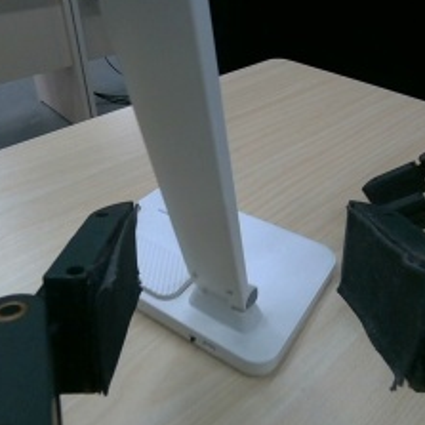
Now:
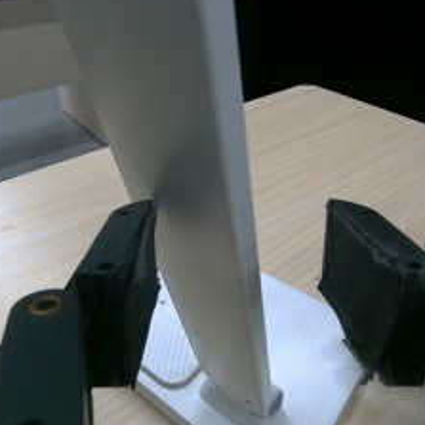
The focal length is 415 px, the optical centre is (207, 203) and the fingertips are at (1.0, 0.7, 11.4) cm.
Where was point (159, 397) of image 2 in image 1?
[156, 307]
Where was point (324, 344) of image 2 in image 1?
[298, 265]
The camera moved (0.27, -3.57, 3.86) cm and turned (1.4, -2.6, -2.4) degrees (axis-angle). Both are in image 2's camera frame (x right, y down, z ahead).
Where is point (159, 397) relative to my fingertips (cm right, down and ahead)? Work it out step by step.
Match in image 1: (156, 307)
Lens distortion: small
Without the rotation = (156, 307) rotated by (-1.4, 2.6, 2.4) degrees = (170, 315)
Parallax in y = 315 - 397 = -82 px
Pixels from centre = 315 - 203 = 112 px
Depth = (focal length * move down - pixels from centre * move ahead) / parallax = (415 * (-3.57) - 112 * 3.86) / (-82) = (-1481.55 - 432.32) / (-82) = -1913.87 / (-82) = 23.3 cm
Right of the camera = (x - centre x) * depth / focal length = (159 - 207) * 23.3 / 415 = -2.7 cm
Down from the camera = (y - centre y) * depth / focal length = (397 - 203) * 23.3 / 415 = 10.9 cm
From the fingertips = (right, down, depth) - fingertips = (-2.7, 10.9, 23.3) - (1.0, 0.7, 11.4) = (-3.7, 10.2, 11.9) cm
Between the fingers? no
